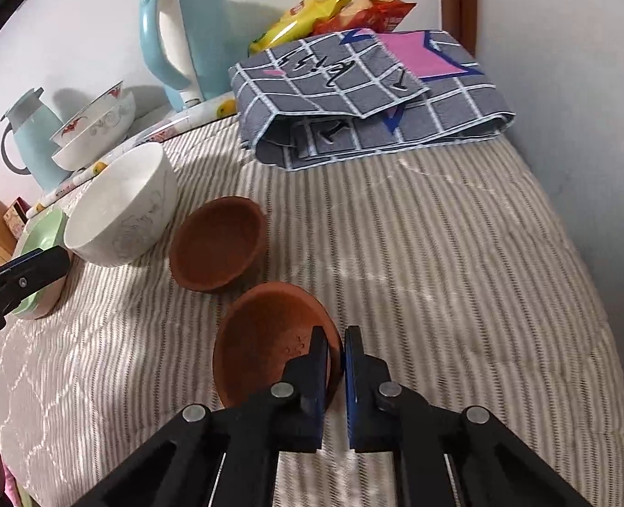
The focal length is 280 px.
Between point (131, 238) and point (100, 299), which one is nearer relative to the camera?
point (131, 238)

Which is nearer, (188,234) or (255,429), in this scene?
(255,429)

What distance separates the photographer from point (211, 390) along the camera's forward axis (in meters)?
0.150

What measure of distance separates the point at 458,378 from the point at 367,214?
12.5 centimetres

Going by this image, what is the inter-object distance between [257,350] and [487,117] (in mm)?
252

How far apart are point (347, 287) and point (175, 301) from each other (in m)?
0.126

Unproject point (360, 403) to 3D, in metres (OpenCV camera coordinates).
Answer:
(0.013, 0.042, 0.070)

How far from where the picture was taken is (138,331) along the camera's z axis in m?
0.185

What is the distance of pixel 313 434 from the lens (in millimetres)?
61

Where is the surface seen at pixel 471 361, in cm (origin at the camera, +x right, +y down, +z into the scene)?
(8.7, 5.9, 12.9)

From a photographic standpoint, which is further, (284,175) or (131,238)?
(284,175)

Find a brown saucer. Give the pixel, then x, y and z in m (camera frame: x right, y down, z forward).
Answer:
[266,336], at (-0.022, 0.040, 0.131)

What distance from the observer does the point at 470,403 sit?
0.117m

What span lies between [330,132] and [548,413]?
10.67 inches

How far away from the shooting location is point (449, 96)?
0.216 metres

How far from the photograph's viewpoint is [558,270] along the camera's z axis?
0.141 meters

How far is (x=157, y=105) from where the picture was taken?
0.473 m

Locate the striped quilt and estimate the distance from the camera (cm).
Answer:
[445, 271], 16.2 cm

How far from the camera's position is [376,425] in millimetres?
62
